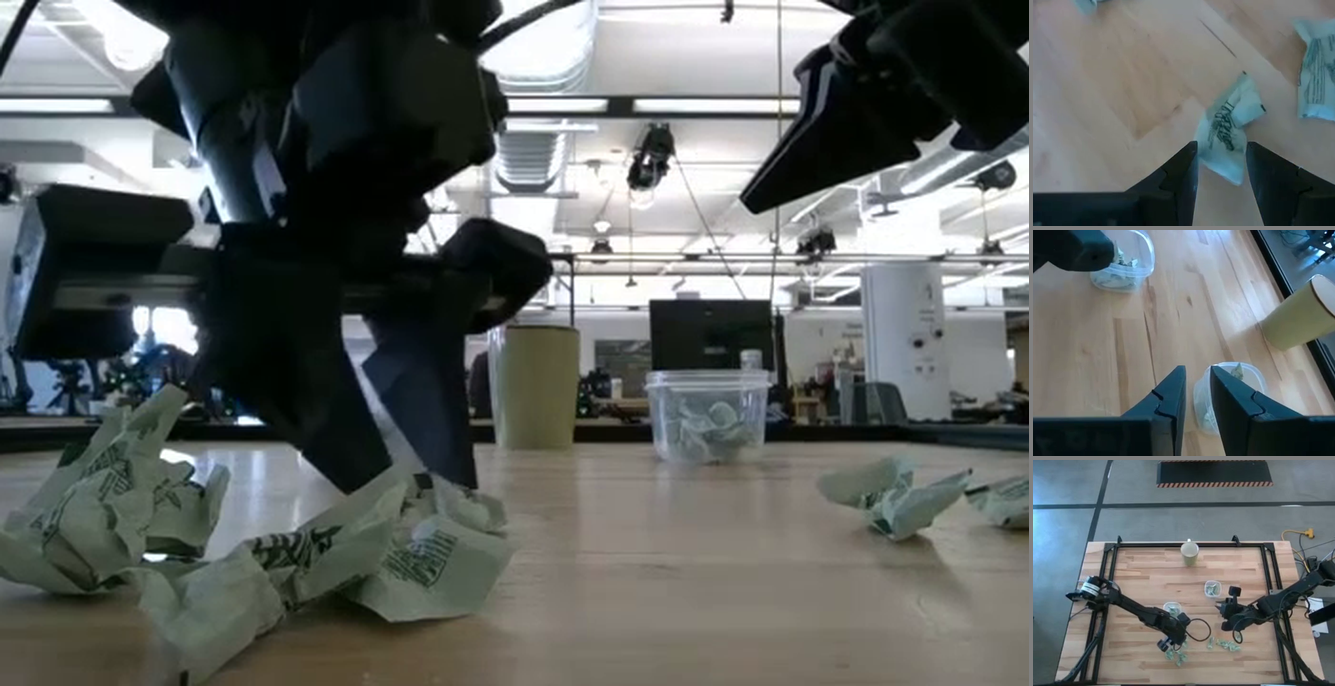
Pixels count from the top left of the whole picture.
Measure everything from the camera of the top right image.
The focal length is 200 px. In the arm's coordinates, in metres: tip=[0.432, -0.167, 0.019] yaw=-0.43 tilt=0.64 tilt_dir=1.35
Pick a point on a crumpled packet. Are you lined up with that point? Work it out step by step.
Crumpled packet: pixel (1227, 128)
Spot straight below the gripper: (1223, 150)
Gap right in the image ~ 0.003 m
Gap up in the image ~ 0.011 m
Image right, in the arm's axes = (cos(yaw), sin(yaw)) = (cos(-0.43), sin(-0.43)) = (0.909, -0.417)
Image up, in the arm's axes = (-sin(yaw), cos(yaw)) = (0.417, 0.909)
Move = gap right * image right + gap up * image up = 0.003 * (0.909, -0.417) + 0.011 * (0.417, 0.909) = (0.007, 0.009) m
Target = tip + move = (0.432, -0.167) + (0.007, 0.009) = (0.439, -0.158) m
Length of the move = sqrt(0.007**2 + 0.009**2) = 0.011 m
Lined up (within 0.02 m)? 0.011 < 0.02, so yes
